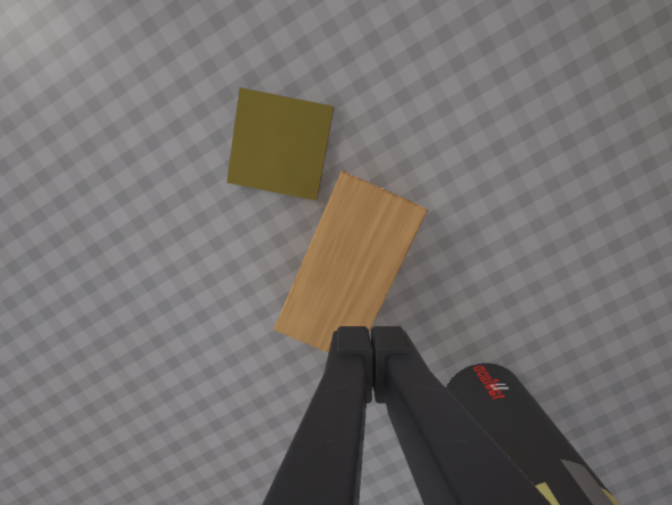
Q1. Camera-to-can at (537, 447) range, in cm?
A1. 18.9cm

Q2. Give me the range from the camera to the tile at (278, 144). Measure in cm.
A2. 24.8cm

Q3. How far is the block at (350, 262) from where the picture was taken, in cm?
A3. 22.5cm

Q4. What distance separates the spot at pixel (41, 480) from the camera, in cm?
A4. 30.5cm

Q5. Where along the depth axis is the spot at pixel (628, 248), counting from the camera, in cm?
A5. 26.0cm

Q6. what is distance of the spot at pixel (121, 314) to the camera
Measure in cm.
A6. 27.9cm

